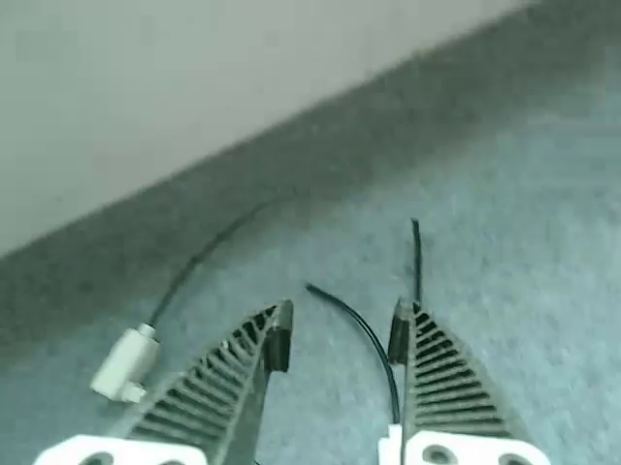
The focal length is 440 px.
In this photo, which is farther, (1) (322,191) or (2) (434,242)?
(1) (322,191)

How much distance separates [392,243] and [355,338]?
0.266ft

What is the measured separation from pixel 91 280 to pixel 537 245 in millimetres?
371

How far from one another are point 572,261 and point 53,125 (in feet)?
1.286

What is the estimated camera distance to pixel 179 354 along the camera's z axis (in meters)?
0.347

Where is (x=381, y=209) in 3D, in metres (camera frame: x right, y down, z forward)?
(0.051, -0.019, 0.364)

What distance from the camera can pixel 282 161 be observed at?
39.9 cm

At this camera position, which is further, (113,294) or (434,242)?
(113,294)

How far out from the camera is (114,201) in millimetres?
415

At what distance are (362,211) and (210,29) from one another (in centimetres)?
17.7

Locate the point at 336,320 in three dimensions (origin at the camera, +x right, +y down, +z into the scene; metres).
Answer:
(0.012, 0.067, 0.336)

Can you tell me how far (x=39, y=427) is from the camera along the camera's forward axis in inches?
13.50

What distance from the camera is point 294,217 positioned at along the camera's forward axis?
37.6 centimetres

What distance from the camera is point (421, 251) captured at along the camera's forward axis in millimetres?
345

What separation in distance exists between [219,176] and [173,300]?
0.119 metres

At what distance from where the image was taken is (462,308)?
1.059 feet

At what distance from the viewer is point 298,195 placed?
383 mm

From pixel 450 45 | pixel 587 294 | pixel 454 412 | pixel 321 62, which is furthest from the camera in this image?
pixel 450 45

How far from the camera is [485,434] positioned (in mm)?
81

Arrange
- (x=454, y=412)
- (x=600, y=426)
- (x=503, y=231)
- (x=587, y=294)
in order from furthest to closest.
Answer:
(x=503, y=231) > (x=587, y=294) > (x=600, y=426) > (x=454, y=412)

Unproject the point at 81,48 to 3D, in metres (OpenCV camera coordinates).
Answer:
(-0.150, -0.116, 0.275)

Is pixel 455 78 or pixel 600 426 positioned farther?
pixel 455 78

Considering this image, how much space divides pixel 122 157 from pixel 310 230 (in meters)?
0.172
